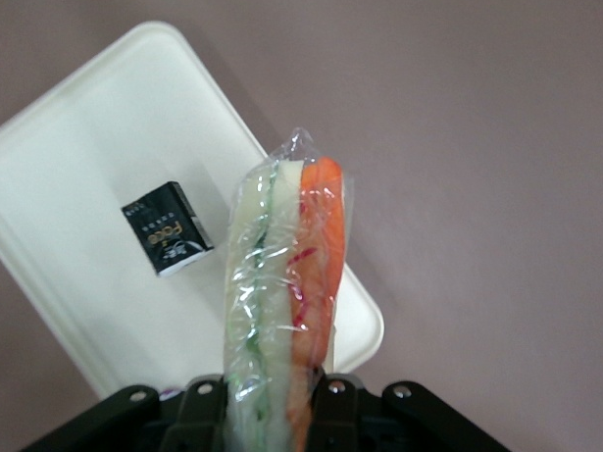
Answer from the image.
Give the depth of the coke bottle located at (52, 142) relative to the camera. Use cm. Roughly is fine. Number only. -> no coke bottle visible
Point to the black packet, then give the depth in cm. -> (167, 229), 34 centimeters
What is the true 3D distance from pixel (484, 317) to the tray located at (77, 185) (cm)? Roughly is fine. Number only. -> 42
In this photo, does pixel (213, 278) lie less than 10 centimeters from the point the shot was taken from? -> no
